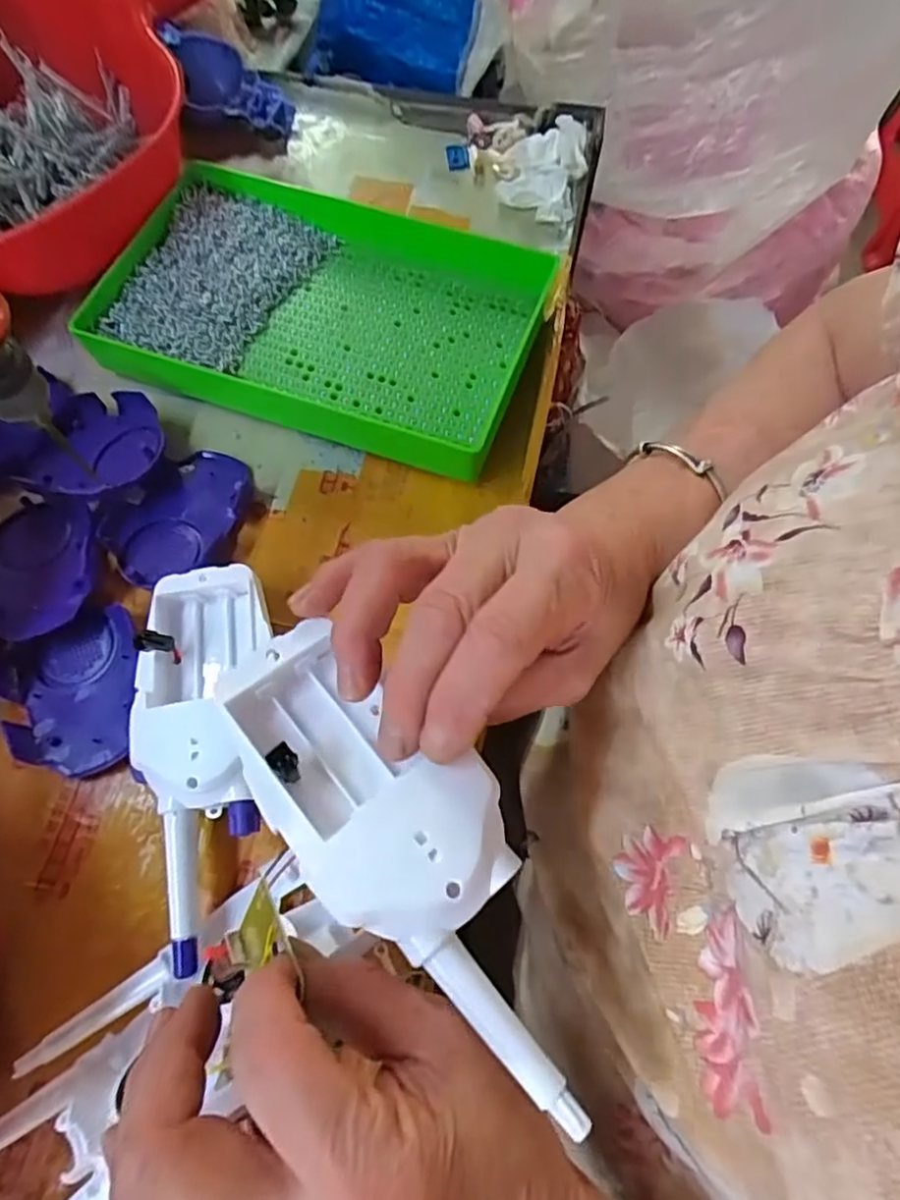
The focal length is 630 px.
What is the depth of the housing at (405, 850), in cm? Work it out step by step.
Endpoints: (270, 641), (581, 1141)
Physical size ≈ 18.4 cm
Size in the image = √((581 − 270)² + (1141 − 641)²) = 589 px
Distance = focal length × physical size / size in the image = 630 × 18.4 / 589 = 19.7 cm
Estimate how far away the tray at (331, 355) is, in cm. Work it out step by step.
Endpoints: (124, 250), (523, 374)
Physical size ≈ 24.4 cm
Size in the image = √((523 − 124)² + (374 − 250)²) = 418 px
Distance = focal length × physical size / size in the image = 630 × 24.4 / 418 = 36.8 cm
